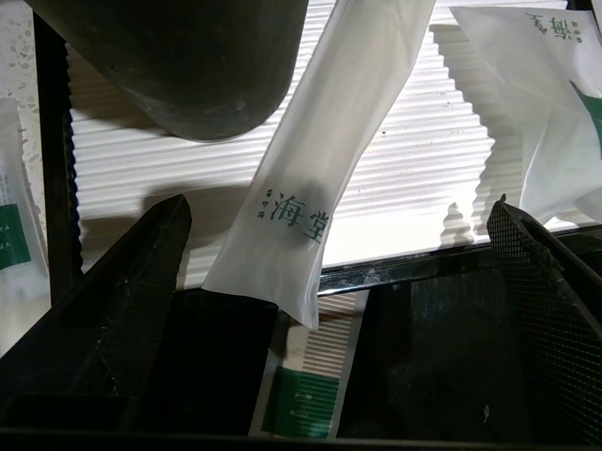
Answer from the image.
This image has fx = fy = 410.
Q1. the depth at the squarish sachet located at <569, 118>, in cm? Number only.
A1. 12.1

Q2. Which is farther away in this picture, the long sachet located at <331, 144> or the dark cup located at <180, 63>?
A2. long sachet

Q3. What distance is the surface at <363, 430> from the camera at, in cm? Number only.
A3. 18.0

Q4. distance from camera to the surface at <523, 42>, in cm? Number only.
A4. 13.4

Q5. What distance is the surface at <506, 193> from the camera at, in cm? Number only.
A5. 14.6

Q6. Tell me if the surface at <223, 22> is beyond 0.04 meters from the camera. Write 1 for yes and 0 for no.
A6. 1

